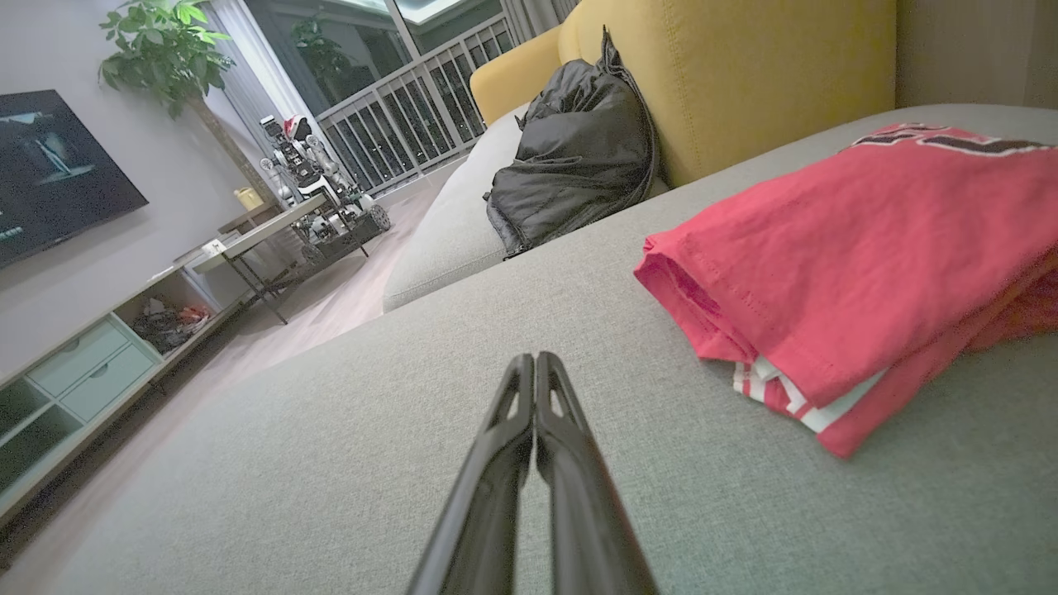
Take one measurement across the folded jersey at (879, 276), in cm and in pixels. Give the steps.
Real span ≈ 12.7 cm
Edge pixels: (821, 160), (931, 380)
Apparent span = sqrt((931 - 821)^2 + (380 - 160)^2) = 246 px
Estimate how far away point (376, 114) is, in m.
4.090
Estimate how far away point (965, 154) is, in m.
0.190
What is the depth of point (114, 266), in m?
2.411
